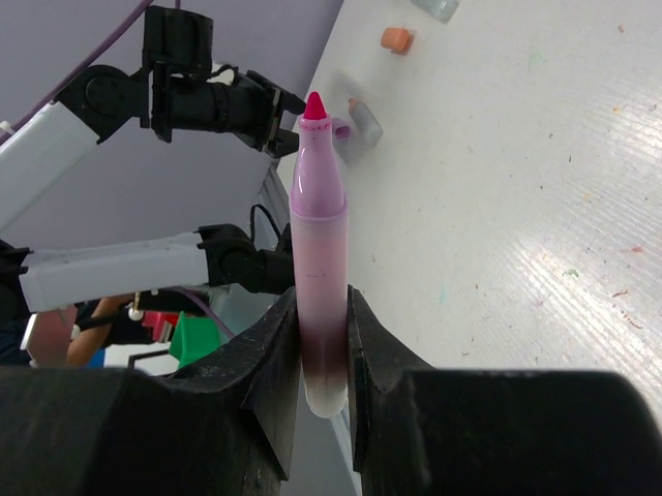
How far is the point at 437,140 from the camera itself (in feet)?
1.320

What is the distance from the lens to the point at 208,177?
782 mm

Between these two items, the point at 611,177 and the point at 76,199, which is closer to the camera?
the point at 611,177

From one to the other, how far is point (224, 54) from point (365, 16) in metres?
0.243

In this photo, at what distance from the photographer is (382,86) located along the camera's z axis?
0.507m

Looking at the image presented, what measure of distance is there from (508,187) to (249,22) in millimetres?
533

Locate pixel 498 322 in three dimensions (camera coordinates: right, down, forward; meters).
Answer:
(0.121, 0.059, 0.308)

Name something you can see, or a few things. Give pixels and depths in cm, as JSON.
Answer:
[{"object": "pink pen", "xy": [316, 221], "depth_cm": 9.4}]

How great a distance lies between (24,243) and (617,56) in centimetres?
90.8

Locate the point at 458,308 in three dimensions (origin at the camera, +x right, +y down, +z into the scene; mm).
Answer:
(102, 53, 345)

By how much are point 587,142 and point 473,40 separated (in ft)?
0.560

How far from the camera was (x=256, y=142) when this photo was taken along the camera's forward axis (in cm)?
51.1

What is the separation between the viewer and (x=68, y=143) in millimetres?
405

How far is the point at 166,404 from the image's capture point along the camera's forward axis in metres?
0.032

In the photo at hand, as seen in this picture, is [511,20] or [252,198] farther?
[252,198]

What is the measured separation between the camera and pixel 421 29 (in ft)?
1.495

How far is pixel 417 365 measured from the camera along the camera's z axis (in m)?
0.078

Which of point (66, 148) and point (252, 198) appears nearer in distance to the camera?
point (66, 148)
